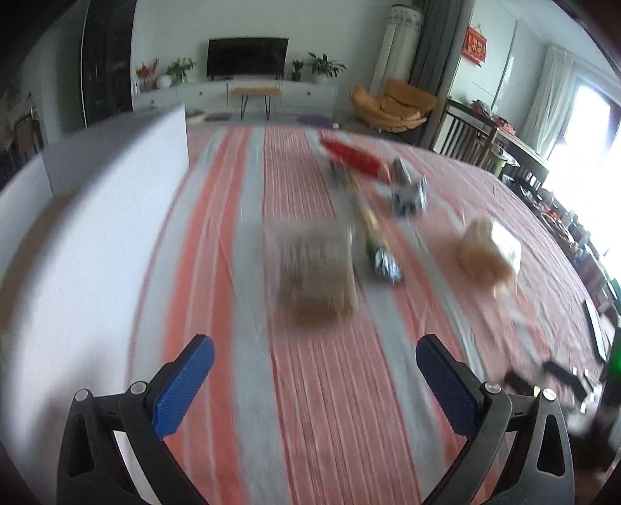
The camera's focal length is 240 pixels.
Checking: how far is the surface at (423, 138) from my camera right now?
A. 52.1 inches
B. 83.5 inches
B.
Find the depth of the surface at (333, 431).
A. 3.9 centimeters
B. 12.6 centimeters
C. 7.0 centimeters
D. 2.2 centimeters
B.
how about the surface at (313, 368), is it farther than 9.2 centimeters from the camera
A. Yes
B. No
A.
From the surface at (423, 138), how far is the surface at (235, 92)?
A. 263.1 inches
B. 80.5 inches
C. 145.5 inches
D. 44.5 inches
B.
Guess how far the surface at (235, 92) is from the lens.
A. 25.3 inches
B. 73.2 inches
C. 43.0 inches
B.
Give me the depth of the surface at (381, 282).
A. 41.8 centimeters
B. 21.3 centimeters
B.
